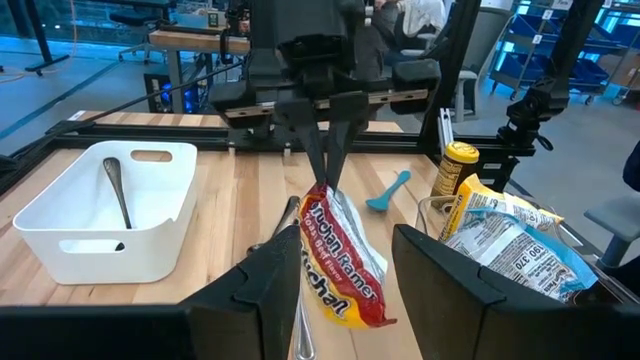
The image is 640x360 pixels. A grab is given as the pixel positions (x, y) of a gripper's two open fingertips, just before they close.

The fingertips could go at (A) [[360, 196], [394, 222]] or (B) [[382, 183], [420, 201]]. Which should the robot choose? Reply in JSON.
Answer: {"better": "A", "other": "misses"}

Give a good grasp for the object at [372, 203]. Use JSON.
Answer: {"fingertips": [[360, 197], [398, 218]]}

